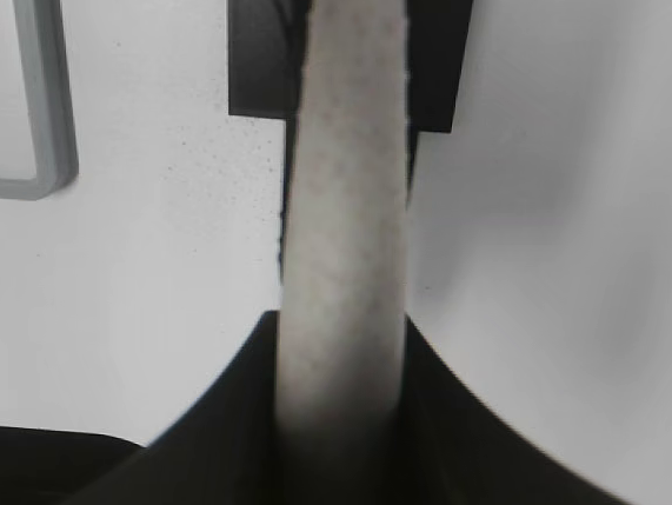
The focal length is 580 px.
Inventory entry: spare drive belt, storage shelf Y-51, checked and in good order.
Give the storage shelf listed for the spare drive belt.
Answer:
The spare drive belt is on storage shelf Y-51.
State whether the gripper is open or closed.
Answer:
It isn't clear whether the gripper is open or closed, because a long object blocks the view between its dark sides.
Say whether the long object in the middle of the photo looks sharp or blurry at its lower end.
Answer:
Its lower end looks blurry.
Work out how far the spot at 50,106 is from the camera's viewpoint. (in meters) Format: JSON
Answer:
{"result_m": 0.195}
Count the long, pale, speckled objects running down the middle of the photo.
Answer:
Just one.
Depth estimate for the surface at 394,420, please. (in meters) Format: JSON
Answer:
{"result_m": 0.090}
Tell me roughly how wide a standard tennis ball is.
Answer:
A standard tennis ball is about 6.7 centimetres in diameter.
Please determine how far apart the spot at 348,211 and the spot at 268,46 are. (in meters) Format: JSON
Answer:
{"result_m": 0.122}
Does the spot at 348,211 appear deeper in the image than the spot at 268,46? Format: JSON
Answer:
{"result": false}
